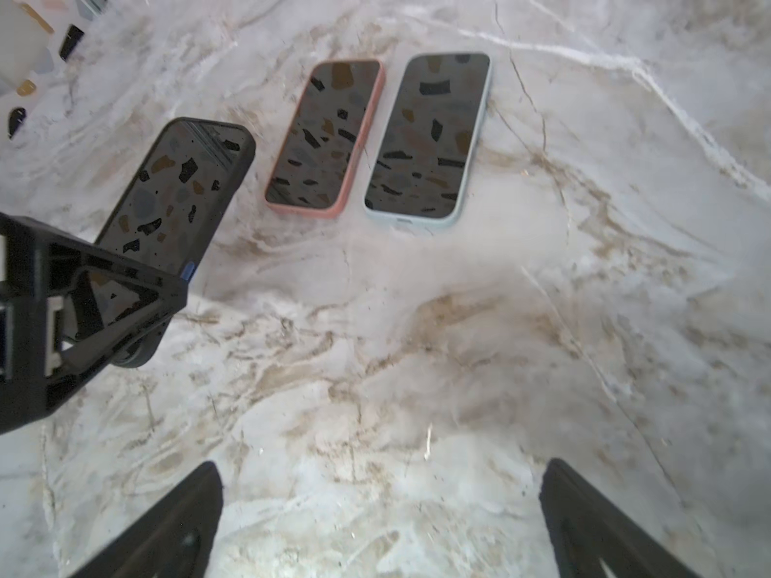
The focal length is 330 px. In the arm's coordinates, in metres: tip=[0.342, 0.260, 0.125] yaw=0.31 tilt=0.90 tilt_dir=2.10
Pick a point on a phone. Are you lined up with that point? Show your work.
Phone: at (316, 165)
Going straight down, the gripper lands at: (428, 458)
Offset right in the image: about -0.077 m
Offset up in the image: about 0.205 m
Image right, in the arm's axes = (cos(yaw), sin(yaw)) = (cos(0.31), sin(0.31)) = (0.952, 0.305)
Image up, in the arm's axes = (-sin(yaw), cos(yaw)) = (-0.305, 0.952)
Move = offset right * image right + offset up * image up = -0.077 * (0.952, 0.305) + 0.205 * (-0.305, 0.952) = (-0.136, 0.172) m
Target = tip + move = (0.342, 0.260) + (-0.136, 0.172) = (0.206, 0.432) m
Length of the move = sqrt((-0.136)^2 + 0.172^2) = 0.219 m
Lined up (within 0.02 m)? 0.219 >= 0.02, so no
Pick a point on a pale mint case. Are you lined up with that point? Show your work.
Pale mint case: at (387, 218)
Going straight down, the gripper lands at: (428, 458)
Offset right in the image: about -0.020 m
Offset up in the image: about 0.153 m
Image right, in the arm's axes = (cos(yaw), sin(yaw)) = (cos(0.31), sin(0.31)) = (0.952, 0.305)
Image up, in the arm's axes = (-sin(yaw), cos(yaw)) = (-0.305, 0.952)
Move = offset right * image right + offset up * image up = -0.020 * (0.952, 0.305) + 0.153 * (-0.305, 0.952) = (-0.066, 0.140) m
Target = tip + move = (0.342, 0.260) + (-0.066, 0.140) = (0.276, 0.400) m
Length of the move = sqrt((-0.066)^2 + 0.140^2) = 0.155 m
Lined up (within 0.02 m)? 0.155 >= 0.02, so no
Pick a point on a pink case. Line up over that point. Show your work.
Pink case: at (328, 212)
Going straight down, the gripper lands at: (428, 458)
Offset right in the image: about -0.065 m
Offset up in the image: about 0.163 m
Image right, in the arm's axes = (cos(yaw), sin(yaw)) = (cos(0.31), sin(0.31)) = (0.952, 0.305)
Image up, in the arm's axes = (-sin(yaw), cos(yaw)) = (-0.305, 0.952)
Move = offset right * image right + offset up * image up = -0.065 * (0.952, 0.305) + 0.163 * (-0.305, 0.952) = (-0.112, 0.135) m
Target = tip + move = (0.342, 0.260) + (-0.112, 0.135) = (0.230, 0.395) m
Length of the move = sqrt((-0.112)^2 + 0.135^2) = 0.175 m
Lined up before moving (within 0.02 m)? 0.175 >= 0.02, so no
